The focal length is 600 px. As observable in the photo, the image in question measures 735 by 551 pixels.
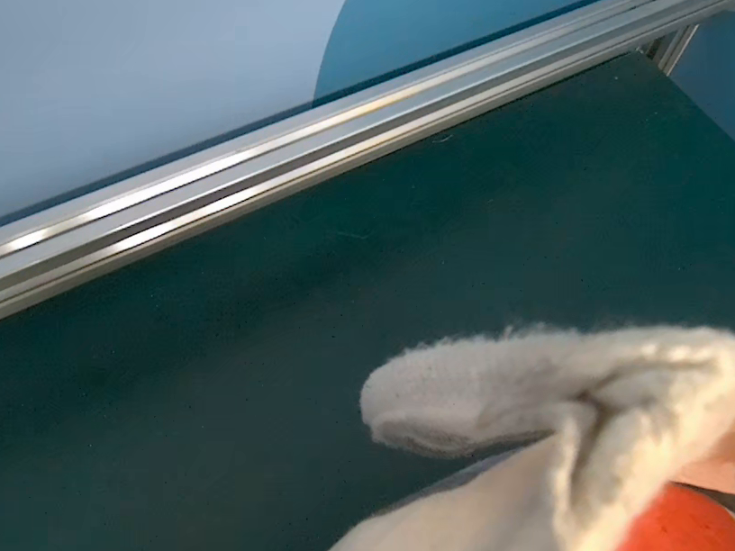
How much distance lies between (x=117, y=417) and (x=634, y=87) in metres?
0.52

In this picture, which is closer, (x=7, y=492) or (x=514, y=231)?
(x=7, y=492)

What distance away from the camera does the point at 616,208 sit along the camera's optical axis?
0.51 meters

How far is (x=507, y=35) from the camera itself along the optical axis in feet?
1.64

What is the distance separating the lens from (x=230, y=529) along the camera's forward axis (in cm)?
33.1

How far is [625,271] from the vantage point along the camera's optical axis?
47.5 centimetres

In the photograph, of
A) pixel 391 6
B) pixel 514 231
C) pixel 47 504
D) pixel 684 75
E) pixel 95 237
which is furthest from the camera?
pixel 684 75

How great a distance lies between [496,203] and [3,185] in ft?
1.11

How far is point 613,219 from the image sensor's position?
50.4 centimetres

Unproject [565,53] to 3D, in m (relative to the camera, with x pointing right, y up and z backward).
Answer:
(0.157, 0.158, -0.511)

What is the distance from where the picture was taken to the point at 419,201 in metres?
0.48

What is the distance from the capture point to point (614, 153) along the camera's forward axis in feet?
1.79

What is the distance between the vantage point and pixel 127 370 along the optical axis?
373 millimetres

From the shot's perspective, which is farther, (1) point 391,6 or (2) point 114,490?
(1) point 391,6

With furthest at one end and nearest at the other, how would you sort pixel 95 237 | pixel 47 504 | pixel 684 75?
pixel 684 75 → pixel 95 237 → pixel 47 504

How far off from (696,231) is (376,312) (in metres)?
0.29

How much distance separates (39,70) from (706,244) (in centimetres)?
48.7

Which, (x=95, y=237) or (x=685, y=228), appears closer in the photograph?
(x=95, y=237)

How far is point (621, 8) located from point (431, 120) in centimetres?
20.2

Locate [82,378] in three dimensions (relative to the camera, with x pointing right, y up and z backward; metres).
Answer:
(-0.174, -0.061, -0.366)

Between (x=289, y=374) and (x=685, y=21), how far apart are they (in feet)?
1.47

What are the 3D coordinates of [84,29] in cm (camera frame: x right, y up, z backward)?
(-14.4, 11.3, -33.3)

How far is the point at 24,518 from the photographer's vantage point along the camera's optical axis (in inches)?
12.57
